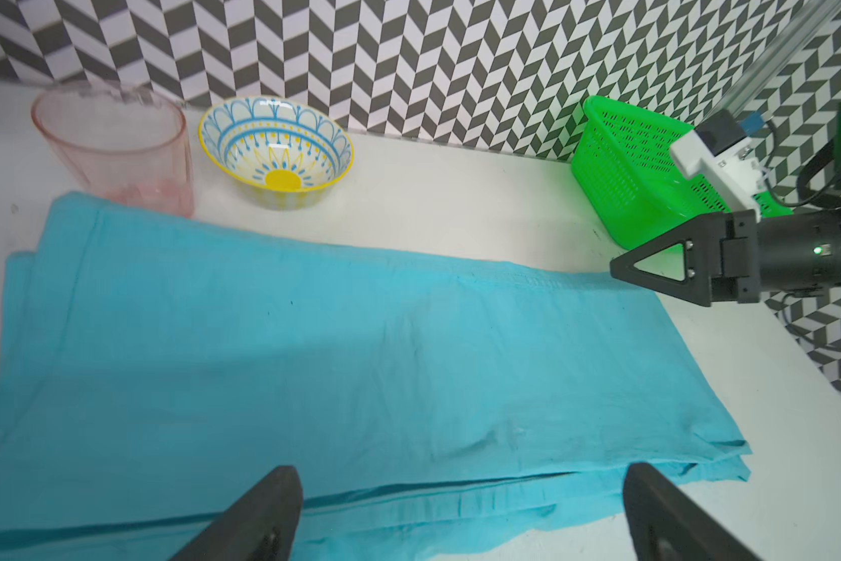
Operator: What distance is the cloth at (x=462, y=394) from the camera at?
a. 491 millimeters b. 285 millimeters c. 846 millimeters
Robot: b. 285 millimeters
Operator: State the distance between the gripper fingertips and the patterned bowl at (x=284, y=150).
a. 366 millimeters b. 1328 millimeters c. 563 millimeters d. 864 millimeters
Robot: a. 366 millimeters
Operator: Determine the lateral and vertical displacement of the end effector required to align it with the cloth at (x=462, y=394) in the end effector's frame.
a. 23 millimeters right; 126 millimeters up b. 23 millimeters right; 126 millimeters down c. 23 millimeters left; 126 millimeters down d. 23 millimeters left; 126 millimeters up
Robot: b. 23 millimeters right; 126 millimeters down
